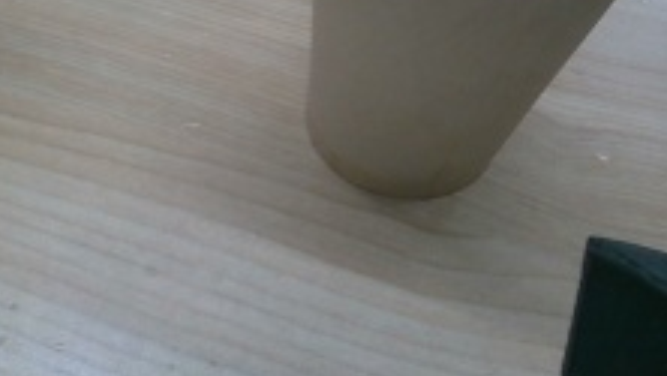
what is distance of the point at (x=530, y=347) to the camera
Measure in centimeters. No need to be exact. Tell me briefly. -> About 16cm from the camera.
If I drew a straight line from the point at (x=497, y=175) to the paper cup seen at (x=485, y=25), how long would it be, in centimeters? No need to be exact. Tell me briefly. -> About 7cm, straight-line.
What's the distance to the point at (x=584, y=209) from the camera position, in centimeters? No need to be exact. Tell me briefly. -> Close to 19cm.
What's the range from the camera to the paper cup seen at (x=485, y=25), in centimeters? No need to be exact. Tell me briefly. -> Close to 13cm.
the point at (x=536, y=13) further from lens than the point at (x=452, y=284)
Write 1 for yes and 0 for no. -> 0
